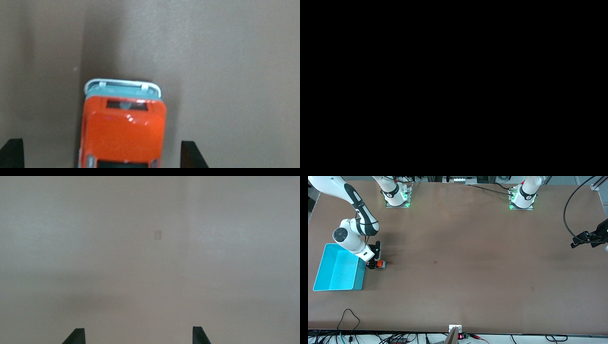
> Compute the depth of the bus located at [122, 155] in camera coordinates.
14.8 centimeters.
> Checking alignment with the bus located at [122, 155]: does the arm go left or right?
Right.
